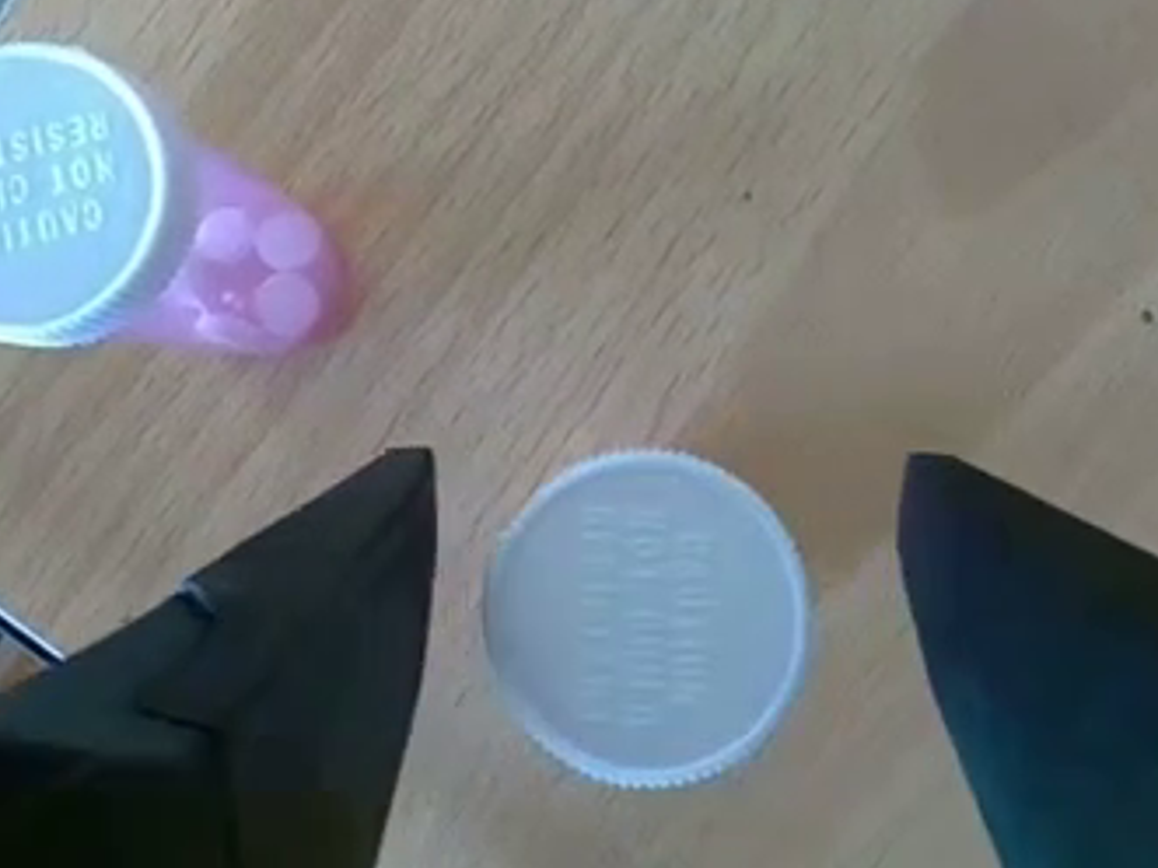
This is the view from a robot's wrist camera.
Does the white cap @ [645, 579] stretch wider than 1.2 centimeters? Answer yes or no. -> yes
